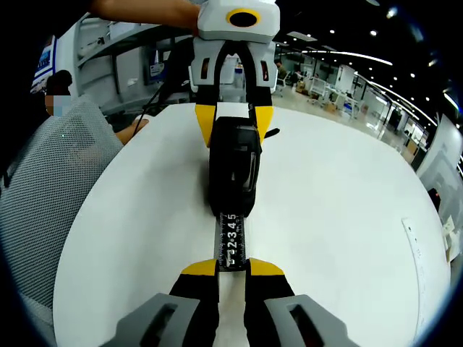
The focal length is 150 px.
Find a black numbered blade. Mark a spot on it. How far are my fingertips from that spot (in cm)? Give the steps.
Where the fingertips would meet: at (238, 254), depth ≈ 12.5 cm
Black numbered blade: at (232, 252), depth ≈ 12.3 cm
Forward = object depth − fingertip depth = 12.3 − 12.5 = -0.2 cm
Right of the fingertips ≈ -0.5 cm
Down from the fingertips ≈ -0.3 cm
Distance = √(forward² + right² + down²) = √((-0.2)² + (-0.5)² + (-0.3)²) = 0.6 cm
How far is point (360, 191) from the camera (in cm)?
20.7
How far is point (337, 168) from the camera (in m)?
0.246
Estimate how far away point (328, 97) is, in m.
3.292
